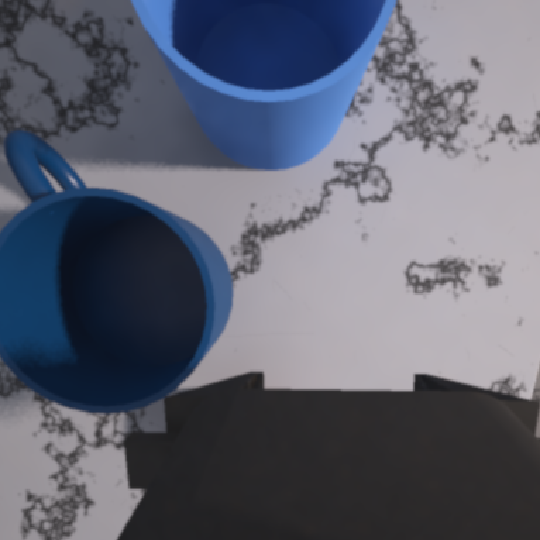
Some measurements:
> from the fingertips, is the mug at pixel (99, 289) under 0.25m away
yep
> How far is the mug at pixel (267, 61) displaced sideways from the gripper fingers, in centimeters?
left: 3.3cm
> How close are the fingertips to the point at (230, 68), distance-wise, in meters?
0.170m
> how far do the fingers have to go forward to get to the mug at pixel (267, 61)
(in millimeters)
99mm
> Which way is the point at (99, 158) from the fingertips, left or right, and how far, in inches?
left: 4.7in
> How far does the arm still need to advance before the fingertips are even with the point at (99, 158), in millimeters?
91mm
